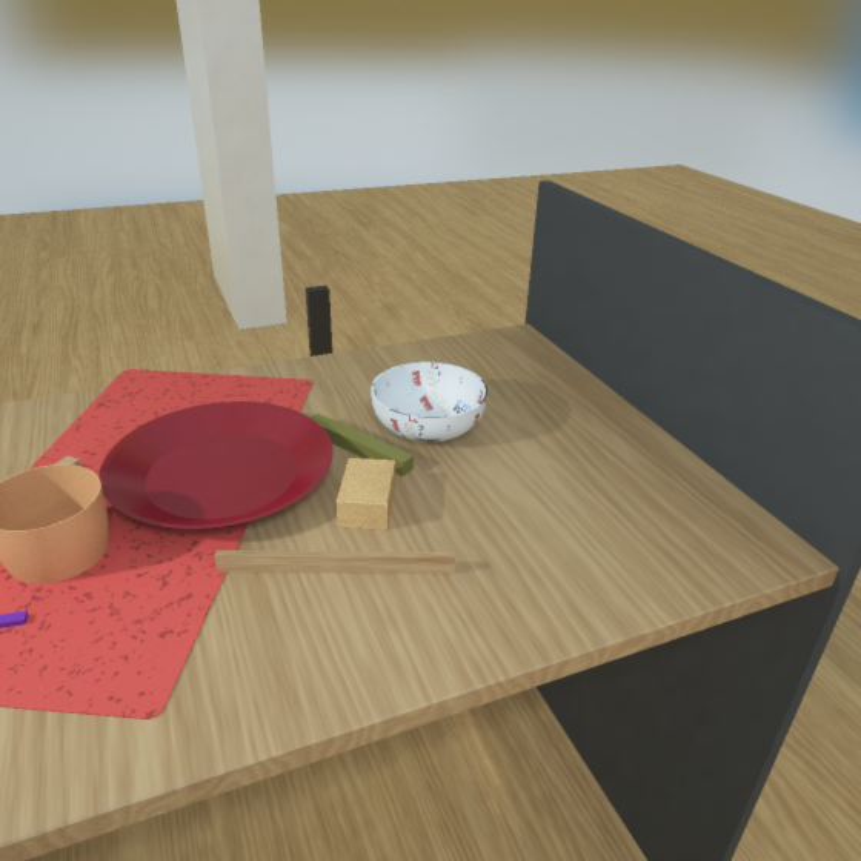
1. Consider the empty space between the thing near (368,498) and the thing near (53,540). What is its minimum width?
roughly 244 millimetres
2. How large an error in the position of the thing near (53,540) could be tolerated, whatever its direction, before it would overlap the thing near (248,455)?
roughly 8 millimetres
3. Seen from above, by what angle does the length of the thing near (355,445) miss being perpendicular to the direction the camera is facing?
roughly 37°
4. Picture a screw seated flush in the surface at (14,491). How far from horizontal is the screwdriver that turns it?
roughly 1°
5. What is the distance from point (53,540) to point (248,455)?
roughly 274 millimetres
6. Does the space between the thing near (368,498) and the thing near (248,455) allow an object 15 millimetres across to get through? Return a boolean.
true
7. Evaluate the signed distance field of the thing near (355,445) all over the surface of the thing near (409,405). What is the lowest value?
roughly 22 millimetres
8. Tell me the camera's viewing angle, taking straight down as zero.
roughly 58°
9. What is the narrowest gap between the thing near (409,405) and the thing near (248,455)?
roughly 72 millimetres
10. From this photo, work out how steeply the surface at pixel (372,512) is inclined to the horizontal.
roughly 90°
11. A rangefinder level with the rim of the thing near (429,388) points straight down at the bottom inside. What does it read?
roughly 59 millimetres
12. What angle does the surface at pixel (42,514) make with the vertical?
roughly 9°
